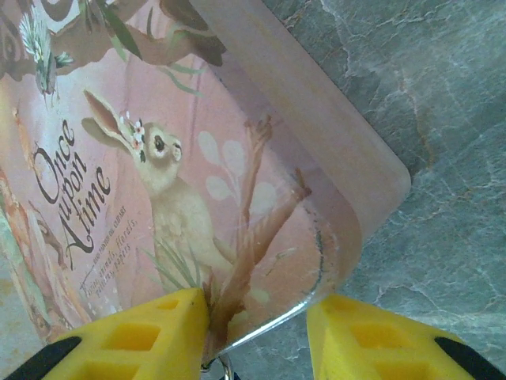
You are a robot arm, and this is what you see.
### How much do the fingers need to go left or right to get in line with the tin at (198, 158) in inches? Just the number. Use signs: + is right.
-0.6

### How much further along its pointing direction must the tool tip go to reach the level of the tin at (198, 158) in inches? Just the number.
0.3

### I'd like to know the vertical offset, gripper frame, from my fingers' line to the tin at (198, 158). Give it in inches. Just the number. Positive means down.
-1.7

